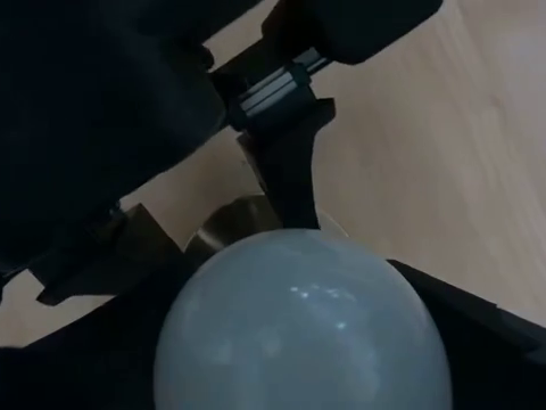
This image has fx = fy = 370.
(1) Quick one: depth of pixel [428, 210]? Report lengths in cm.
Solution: Roughly 21.1cm
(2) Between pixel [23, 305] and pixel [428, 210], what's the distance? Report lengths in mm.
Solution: Roughly 234mm
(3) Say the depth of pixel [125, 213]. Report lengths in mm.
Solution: Roughly 149mm
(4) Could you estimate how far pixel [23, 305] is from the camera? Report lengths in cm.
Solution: Roughly 20.0cm
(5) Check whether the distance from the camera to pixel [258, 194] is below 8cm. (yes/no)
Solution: No
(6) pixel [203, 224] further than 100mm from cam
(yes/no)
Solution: Yes
